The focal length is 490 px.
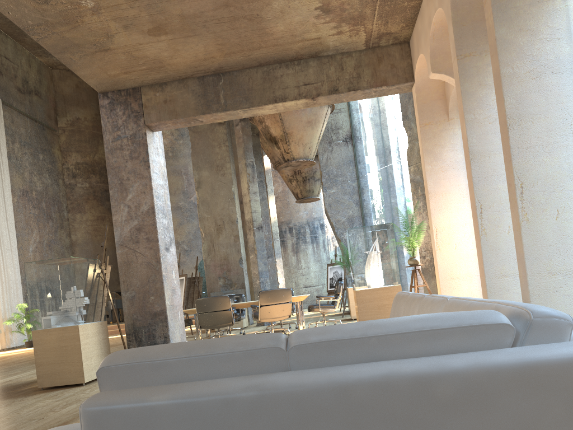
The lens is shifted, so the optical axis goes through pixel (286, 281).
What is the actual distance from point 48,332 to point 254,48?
168 inches

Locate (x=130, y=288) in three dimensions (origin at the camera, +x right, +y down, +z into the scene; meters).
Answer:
(-2.14, 0.10, 6.74)

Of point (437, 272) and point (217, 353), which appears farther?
point (437, 272)

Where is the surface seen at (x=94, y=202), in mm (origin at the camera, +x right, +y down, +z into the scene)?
(-8484, -3501, 21769)

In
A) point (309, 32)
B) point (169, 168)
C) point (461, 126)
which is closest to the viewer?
point (461, 126)

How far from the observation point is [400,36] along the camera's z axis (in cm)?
624

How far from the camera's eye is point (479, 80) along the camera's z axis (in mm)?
4495

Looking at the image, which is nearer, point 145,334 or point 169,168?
point 145,334

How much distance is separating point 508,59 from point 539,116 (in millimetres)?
472

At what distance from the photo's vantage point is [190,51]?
19.6 ft

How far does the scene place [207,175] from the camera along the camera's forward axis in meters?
13.7

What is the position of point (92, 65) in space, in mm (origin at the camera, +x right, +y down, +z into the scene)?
(-2375, -2641, 6023)

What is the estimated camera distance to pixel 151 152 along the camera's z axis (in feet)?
22.6

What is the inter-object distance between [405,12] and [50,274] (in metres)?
42.6

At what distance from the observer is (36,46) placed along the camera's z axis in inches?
763

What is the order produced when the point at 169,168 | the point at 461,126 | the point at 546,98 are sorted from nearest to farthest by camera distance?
the point at 546,98 → the point at 461,126 → the point at 169,168

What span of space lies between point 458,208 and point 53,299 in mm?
42552

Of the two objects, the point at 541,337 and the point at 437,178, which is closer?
the point at 541,337

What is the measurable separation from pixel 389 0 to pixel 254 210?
774 cm

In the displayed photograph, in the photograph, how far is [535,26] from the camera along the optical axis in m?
3.52

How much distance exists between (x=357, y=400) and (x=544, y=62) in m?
3.44

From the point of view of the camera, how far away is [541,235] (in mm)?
3510

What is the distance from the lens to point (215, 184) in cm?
1373
